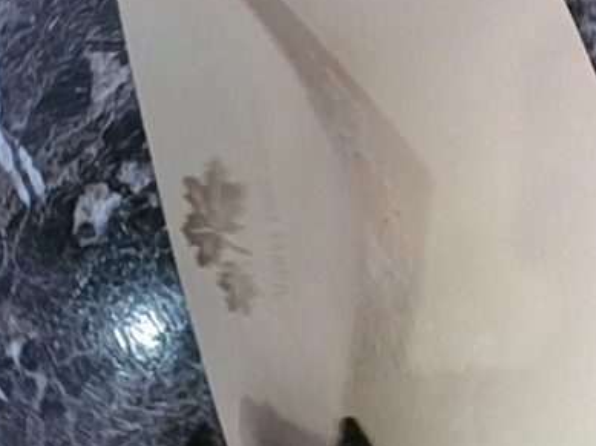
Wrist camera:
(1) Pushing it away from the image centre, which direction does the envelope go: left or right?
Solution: right
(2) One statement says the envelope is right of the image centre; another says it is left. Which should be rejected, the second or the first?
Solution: the second
